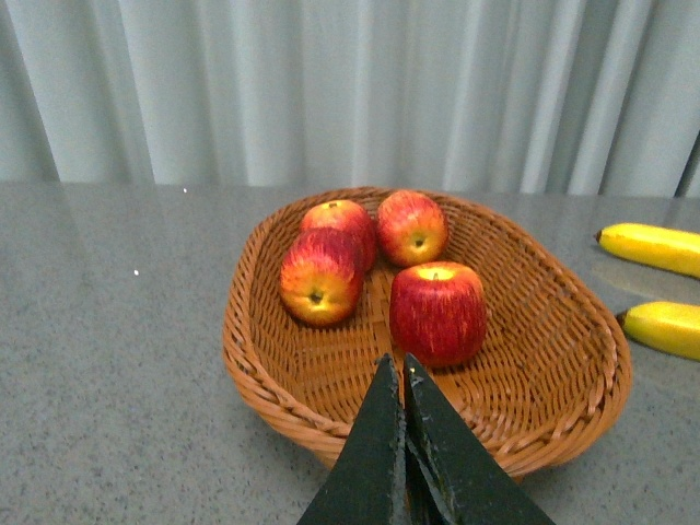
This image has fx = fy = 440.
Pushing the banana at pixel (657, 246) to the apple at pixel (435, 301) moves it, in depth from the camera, closer
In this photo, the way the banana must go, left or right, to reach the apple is left.
